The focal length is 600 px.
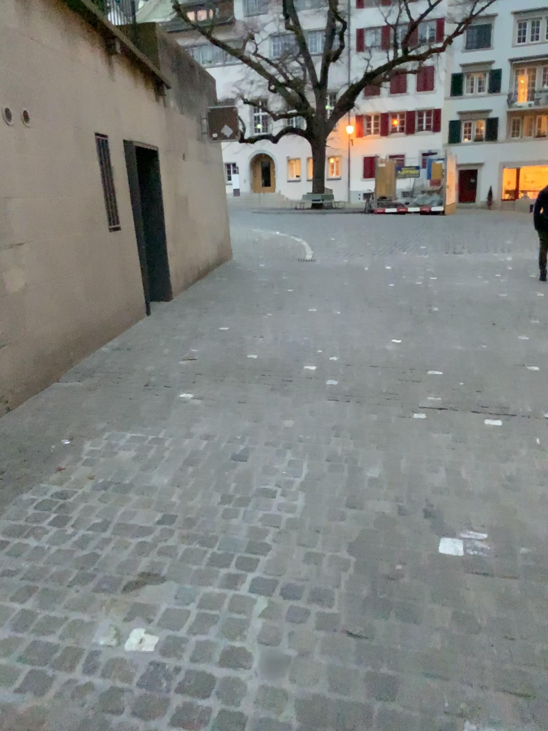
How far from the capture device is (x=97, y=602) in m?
2.01

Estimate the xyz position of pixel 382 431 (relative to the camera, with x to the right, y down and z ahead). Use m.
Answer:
(0.63, 0.43, 3.48)

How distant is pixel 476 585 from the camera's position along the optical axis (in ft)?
6.96

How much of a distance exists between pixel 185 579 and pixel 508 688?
1.08 metres

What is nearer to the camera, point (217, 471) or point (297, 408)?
point (217, 471)

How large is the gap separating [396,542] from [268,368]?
246cm

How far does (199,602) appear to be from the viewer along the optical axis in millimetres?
2020

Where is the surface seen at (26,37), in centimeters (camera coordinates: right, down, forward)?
(-179, -232, 436)

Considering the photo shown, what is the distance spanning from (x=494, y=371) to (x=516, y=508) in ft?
7.05

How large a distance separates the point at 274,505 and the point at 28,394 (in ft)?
7.29

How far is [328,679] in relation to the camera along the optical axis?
1706 millimetres

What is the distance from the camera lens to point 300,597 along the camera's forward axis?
2.06m

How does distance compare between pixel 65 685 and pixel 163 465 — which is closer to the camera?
pixel 65 685

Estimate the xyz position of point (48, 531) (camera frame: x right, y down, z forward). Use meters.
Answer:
(-0.91, 0.71, 2.45)

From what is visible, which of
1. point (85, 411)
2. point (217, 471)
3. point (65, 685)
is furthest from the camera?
point (85, 411)

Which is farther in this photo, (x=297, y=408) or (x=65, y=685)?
(x=297, y=408)

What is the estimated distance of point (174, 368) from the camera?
4.73 metres

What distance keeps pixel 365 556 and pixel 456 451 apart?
115 cm

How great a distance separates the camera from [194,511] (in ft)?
8.55

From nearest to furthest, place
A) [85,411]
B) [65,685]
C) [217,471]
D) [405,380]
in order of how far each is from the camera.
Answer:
[65,685], [217,471], [85,411], [405,380]

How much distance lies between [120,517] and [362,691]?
1.29 meters

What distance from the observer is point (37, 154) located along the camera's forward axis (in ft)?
14.4

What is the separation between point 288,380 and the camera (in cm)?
443
